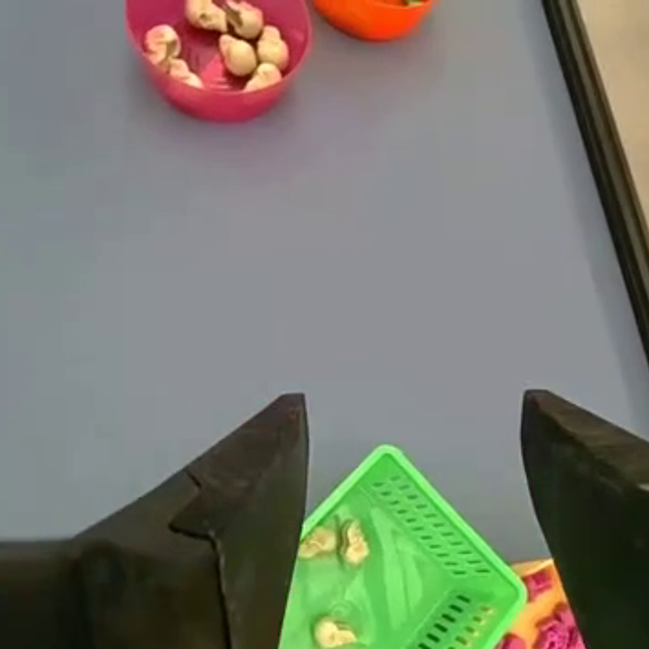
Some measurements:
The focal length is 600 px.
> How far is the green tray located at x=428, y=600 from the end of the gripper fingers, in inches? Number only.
11.1
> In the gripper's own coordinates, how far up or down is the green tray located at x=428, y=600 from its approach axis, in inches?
down by 8.5
